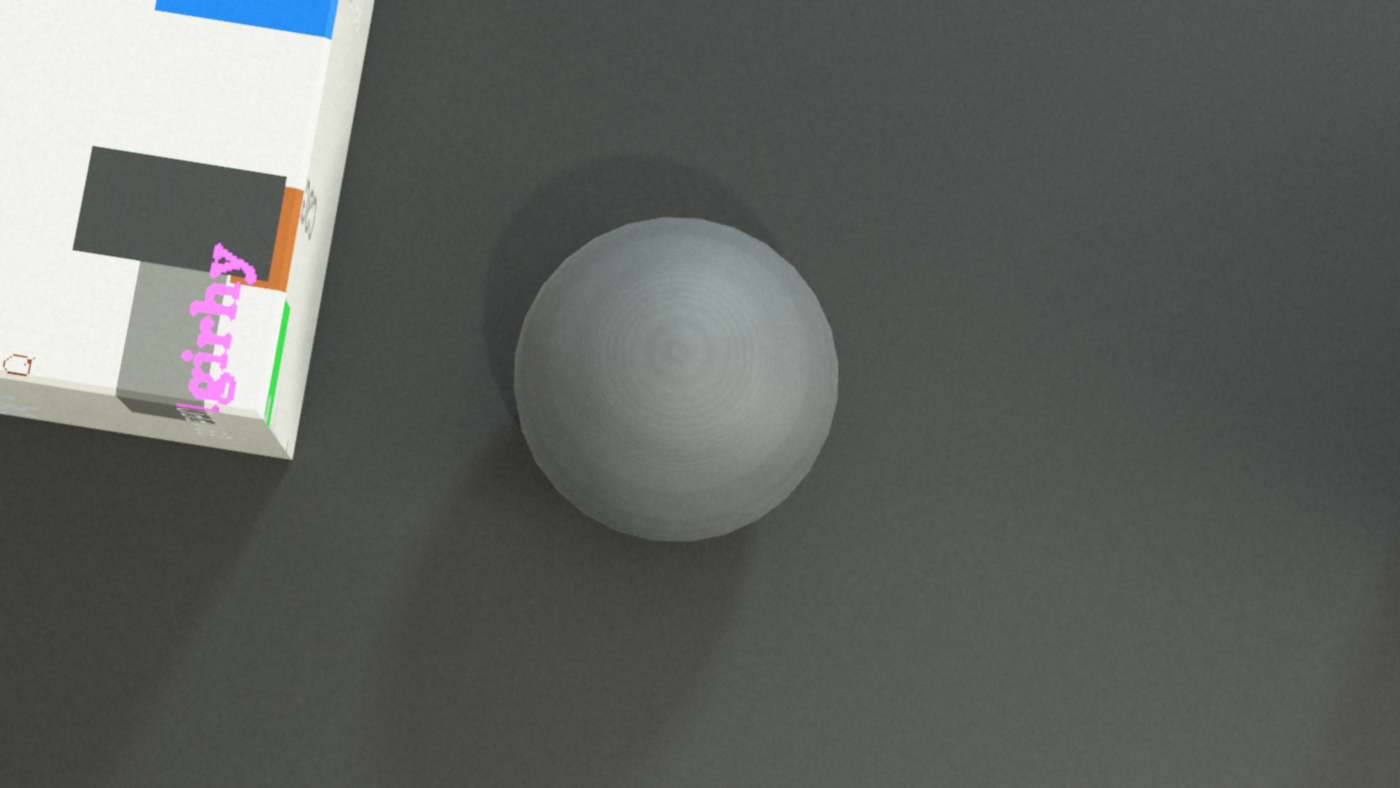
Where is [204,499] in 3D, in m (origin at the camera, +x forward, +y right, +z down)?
(0.391, -0.063, 0.014)

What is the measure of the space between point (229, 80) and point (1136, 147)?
0.12 meters

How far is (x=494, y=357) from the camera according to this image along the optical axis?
39.5 centimetres

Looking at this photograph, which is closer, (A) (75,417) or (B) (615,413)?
(B) (615,413)

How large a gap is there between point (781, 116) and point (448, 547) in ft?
0.23

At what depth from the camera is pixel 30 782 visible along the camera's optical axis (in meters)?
0.39

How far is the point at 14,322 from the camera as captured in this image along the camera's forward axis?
35.7 cm

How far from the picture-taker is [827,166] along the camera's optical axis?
1.315ft

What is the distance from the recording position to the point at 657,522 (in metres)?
0.37

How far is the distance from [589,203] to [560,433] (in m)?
0.05

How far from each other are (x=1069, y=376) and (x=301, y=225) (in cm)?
10.3

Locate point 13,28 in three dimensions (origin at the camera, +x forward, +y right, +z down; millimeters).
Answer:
(363, -82, -43)

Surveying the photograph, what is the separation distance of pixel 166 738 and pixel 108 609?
0.71 inches

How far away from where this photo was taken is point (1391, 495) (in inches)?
15.61

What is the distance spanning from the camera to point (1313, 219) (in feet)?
1.32

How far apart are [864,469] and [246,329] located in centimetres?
8.5

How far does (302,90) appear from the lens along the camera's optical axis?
363 millimetres

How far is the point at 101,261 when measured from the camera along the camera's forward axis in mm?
359

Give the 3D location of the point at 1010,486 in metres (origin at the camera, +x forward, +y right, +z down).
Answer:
(0.395, 0.040, 0.012)

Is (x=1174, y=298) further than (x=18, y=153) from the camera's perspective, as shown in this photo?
Yes

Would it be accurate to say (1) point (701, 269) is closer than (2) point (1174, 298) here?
Yes
